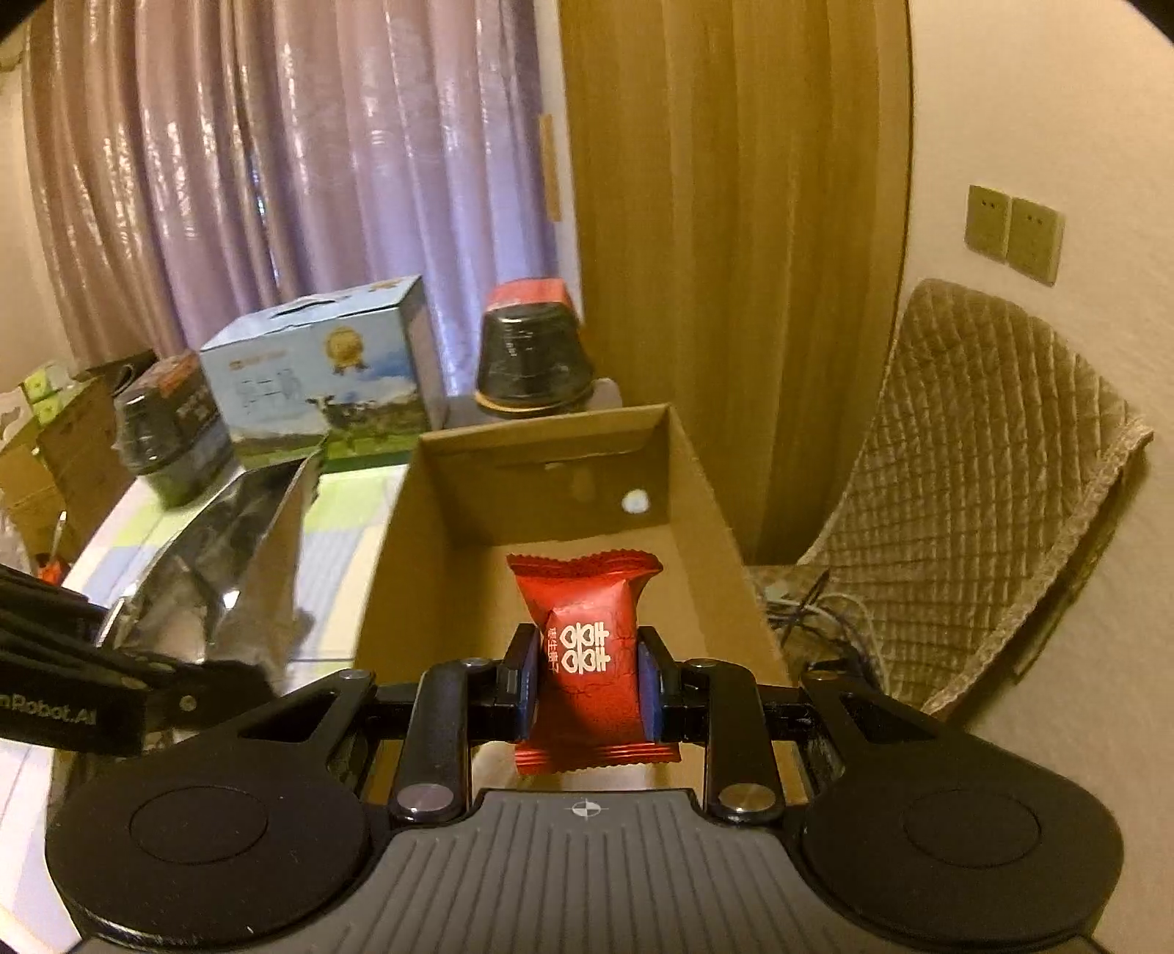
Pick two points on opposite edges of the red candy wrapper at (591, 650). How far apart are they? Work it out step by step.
True size: about 5.5 cm
Edges: (587, 556), (598, 766)
Size in pixels = sqrt((598 - 587)^2 + (766 - 556)^2) = 210 px
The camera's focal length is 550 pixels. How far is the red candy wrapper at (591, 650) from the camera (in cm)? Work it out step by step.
Distance = focal length * true size / size in pixels = 550 * 5.5 / 210 = 14.4 cm
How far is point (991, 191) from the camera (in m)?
0.45
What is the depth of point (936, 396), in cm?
60.2
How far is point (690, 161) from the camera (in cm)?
59.8
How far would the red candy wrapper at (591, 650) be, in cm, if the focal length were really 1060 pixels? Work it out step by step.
Distance = focal length * true size / size in pixels = 1060 * 5.5 / 210 = 27.8 cm
